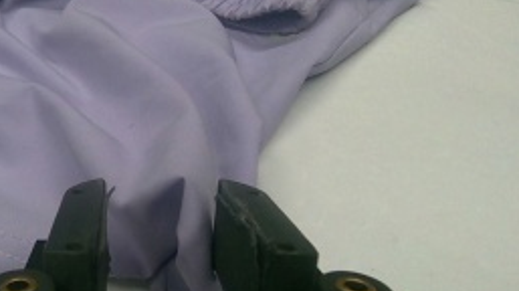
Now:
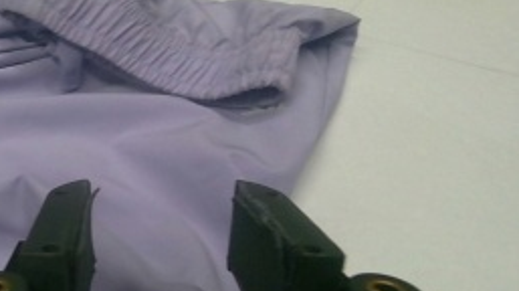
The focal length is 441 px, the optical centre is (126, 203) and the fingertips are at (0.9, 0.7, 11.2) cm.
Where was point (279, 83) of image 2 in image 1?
[301, 8]
